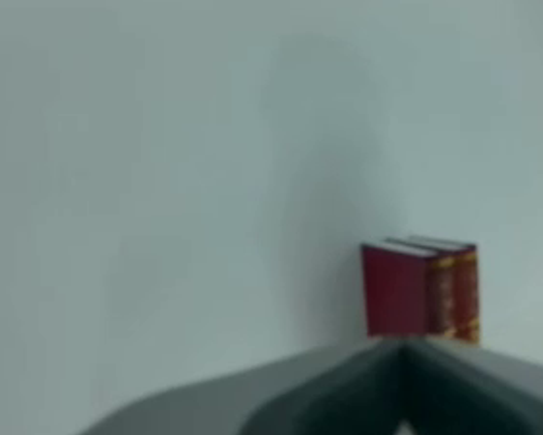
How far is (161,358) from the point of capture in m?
0.418

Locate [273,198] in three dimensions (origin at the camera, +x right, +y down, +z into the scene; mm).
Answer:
(2, -28, 441)

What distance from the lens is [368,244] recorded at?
451mm

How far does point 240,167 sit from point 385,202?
244 millimetres

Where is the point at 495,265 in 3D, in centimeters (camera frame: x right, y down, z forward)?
(49.9, 12.6, 53.1)

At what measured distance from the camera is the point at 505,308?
540 millimetres

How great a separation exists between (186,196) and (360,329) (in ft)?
1.121

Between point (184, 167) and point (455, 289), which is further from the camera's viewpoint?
point (184, 167)

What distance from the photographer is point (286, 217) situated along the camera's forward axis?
17.54 inches

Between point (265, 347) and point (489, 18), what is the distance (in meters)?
0.910

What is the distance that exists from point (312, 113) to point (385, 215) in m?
0.213

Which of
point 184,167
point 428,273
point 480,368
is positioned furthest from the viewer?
point 184,167

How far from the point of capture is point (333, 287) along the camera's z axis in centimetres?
46.2

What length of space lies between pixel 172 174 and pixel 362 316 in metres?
0.362

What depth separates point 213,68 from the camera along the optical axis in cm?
41.8

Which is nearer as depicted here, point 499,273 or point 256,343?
point 256,343

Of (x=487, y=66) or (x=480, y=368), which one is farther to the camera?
(x=487, y=66)

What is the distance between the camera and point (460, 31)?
1.621 ft

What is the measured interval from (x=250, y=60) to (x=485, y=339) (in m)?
0.722

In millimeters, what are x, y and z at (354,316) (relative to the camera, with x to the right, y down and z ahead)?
(130, 168, 470)

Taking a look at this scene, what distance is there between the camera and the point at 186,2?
1.326ft

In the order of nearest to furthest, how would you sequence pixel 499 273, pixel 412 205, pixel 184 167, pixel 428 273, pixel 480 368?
pixel 480 368
pixel 428 273
pixel 184 167
pixel 412 205
pixel 499 273

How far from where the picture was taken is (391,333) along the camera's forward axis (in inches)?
15.50
